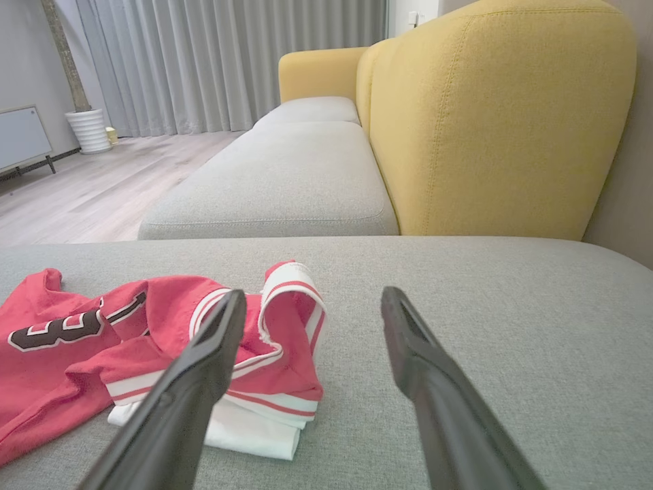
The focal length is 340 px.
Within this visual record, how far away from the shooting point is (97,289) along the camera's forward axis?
0.38 m

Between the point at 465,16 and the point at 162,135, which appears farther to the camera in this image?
the point at 162,135

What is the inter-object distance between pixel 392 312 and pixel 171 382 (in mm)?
61

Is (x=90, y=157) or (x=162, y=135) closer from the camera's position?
(x=90, y=157)

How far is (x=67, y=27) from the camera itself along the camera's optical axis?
3113mm

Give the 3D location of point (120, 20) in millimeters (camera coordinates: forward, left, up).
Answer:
(3364, 2075, 2266)

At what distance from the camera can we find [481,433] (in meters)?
0.06

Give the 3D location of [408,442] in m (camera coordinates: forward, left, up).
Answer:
(0.218, -0.056, -0.133)

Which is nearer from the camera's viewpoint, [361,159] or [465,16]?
[465,16]

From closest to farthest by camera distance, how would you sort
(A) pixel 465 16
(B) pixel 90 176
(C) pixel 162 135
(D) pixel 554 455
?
(D) pixel 554 455
(A) pixel 465 16
(B) pixel 90 176
(C) pixel 162 135

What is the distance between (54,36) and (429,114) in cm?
370.9

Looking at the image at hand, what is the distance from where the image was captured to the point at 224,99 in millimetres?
3678

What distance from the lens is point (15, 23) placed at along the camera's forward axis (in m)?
2.59

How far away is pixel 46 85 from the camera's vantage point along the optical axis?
2881 millimetres

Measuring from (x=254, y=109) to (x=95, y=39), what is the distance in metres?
1.77

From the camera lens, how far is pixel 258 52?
3.48 meters

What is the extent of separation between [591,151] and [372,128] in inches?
36.26

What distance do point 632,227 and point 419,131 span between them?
36.2 centimetres

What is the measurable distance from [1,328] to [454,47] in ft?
2.20

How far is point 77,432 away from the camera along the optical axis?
223 millimetres

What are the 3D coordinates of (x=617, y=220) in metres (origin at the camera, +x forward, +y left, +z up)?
(0.556, -0.470, 0.040)

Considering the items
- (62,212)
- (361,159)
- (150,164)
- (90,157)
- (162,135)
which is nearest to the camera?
(361,159)

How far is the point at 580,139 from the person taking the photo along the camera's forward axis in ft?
1.73
